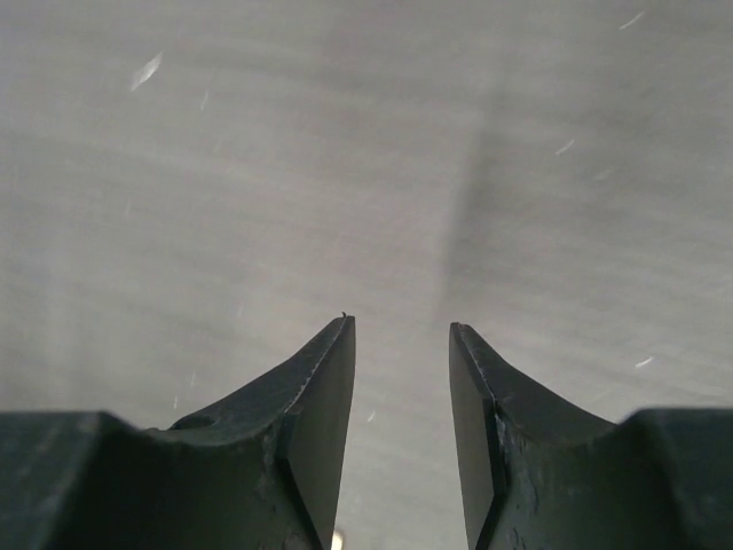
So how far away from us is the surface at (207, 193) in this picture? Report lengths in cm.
Looks like 29 centimeters.
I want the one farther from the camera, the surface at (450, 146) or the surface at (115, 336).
That would be the surface at (115, 336).
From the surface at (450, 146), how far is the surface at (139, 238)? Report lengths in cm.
My estimate is 20 centimeters.
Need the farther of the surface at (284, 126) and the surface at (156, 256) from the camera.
The surface at (156, 256), I'd say.
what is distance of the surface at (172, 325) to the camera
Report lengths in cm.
About 32 centimeters.
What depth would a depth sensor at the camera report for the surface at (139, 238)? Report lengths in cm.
About 31 centimeters from the camera.
